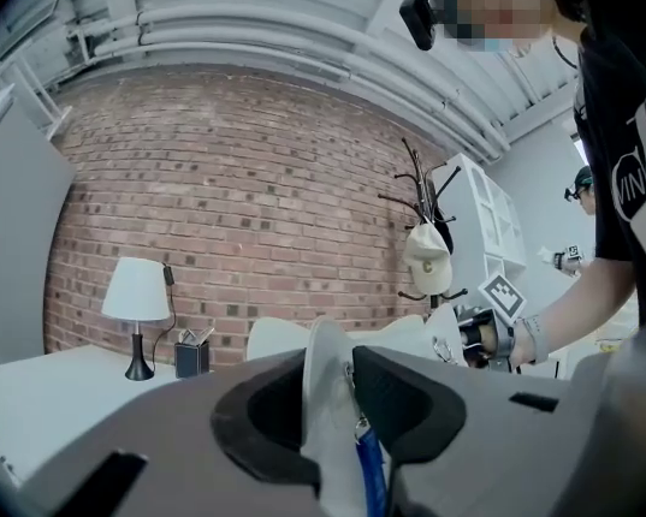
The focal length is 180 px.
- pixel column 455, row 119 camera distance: 113 centimeters.
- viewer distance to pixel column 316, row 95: 100 centimeters.
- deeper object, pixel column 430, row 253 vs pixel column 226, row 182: Pixel column 226, row 182.
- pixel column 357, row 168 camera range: 97 centimeters.
